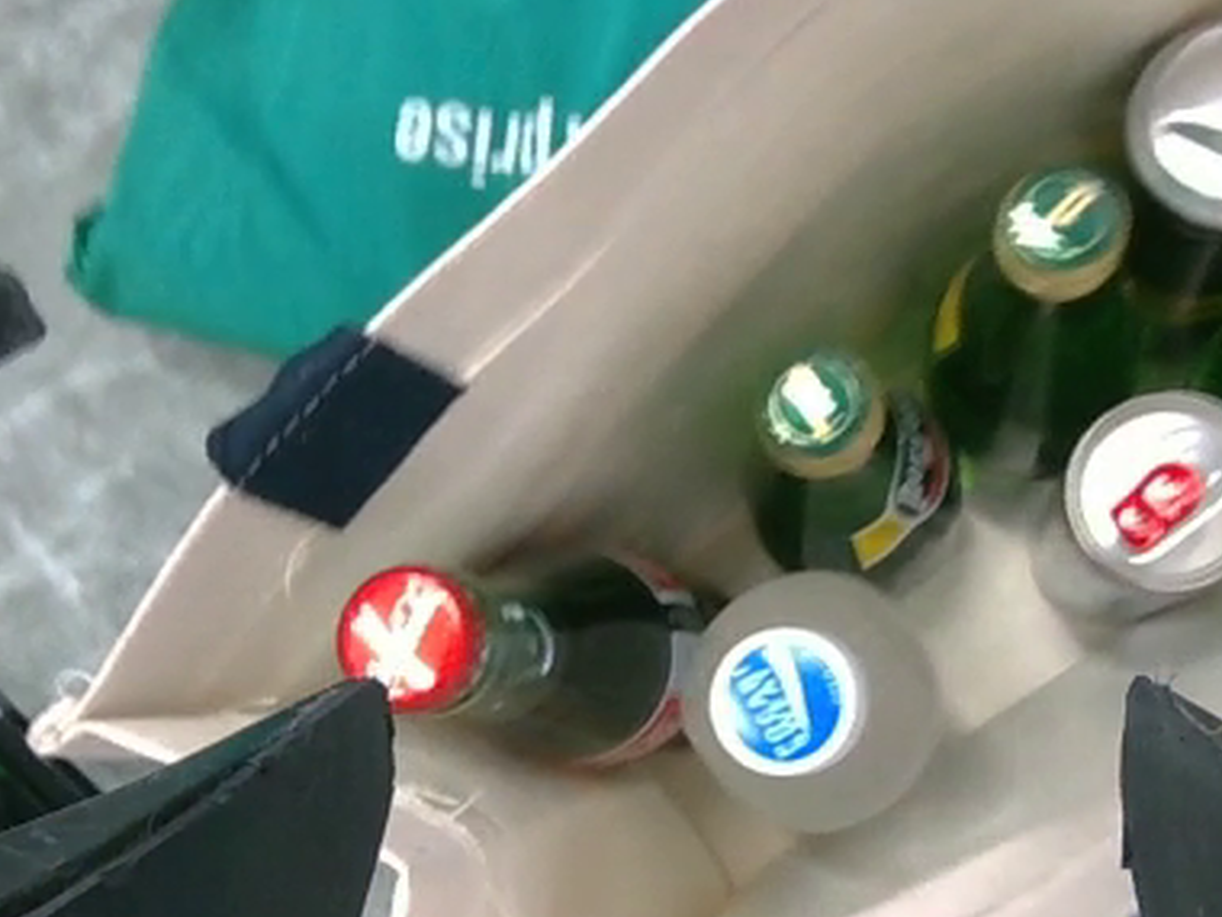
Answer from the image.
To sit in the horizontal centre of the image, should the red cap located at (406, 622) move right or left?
right

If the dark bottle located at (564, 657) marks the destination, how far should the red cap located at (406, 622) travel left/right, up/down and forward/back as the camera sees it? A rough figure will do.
18 millimeters to the right, then 11 millimeters down, then 56 millimeters forward

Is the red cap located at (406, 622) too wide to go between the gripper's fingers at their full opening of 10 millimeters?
yes

